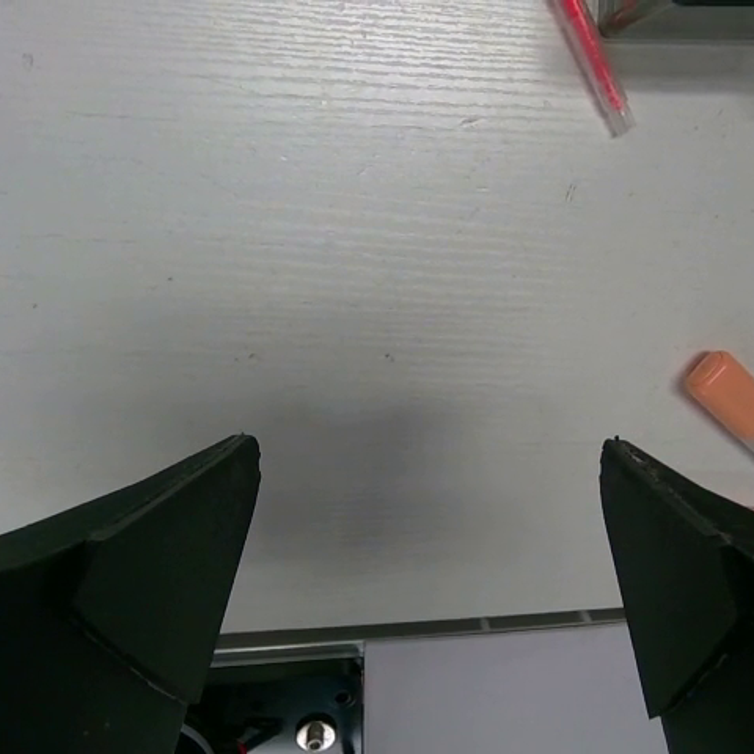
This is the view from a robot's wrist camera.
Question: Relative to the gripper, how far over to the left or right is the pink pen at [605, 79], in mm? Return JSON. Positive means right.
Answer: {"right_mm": 64}

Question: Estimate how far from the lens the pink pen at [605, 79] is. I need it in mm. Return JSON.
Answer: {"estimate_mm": 232}

